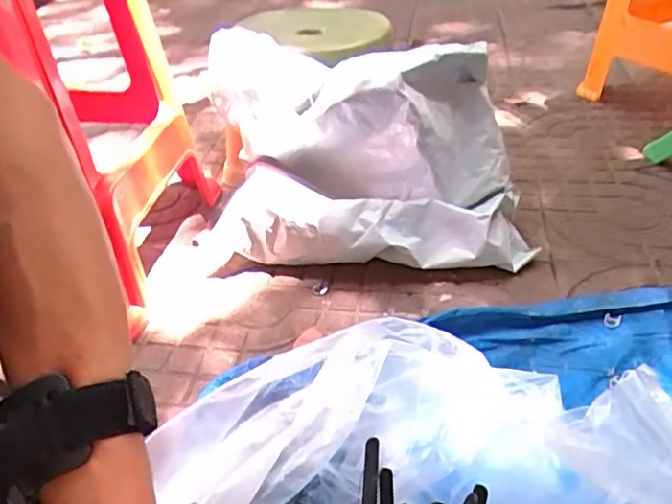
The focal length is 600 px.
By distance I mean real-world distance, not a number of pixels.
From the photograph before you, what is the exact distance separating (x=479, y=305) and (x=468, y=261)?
2.59 inches

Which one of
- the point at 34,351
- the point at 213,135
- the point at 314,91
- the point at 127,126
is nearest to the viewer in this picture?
the point at 34,351

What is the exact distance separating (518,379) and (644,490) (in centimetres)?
10.8

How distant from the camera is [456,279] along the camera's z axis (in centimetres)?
76.9

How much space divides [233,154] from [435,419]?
587 mm

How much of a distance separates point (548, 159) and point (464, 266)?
1.246 feet

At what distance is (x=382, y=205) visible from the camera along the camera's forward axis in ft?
2.454

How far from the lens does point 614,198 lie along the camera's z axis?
906 millimetres

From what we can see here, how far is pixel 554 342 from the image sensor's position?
66.2 centimetres

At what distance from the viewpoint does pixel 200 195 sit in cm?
89.0

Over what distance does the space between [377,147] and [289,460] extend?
0.457m

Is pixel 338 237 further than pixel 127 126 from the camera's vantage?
No

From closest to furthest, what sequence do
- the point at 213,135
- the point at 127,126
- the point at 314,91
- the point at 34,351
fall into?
the point at 34,351
the point at 314,91
the point at 127,126
the point at 213,135

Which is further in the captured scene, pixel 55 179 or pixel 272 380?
pixel 272 380

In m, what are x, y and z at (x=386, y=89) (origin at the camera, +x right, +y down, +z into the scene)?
(0.060, -0.193, 0.708)

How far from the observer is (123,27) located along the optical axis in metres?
0.755

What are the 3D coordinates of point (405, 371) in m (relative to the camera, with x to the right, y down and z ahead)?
(0.055, 0.093, 0.467)

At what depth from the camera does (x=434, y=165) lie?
808mm

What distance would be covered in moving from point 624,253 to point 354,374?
0.506 meters

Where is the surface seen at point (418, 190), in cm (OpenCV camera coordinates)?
(10.9, -8.1, 78.6)

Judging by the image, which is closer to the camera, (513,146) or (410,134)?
(410,134)

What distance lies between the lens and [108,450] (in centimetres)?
21.8

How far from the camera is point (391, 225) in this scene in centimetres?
74.1
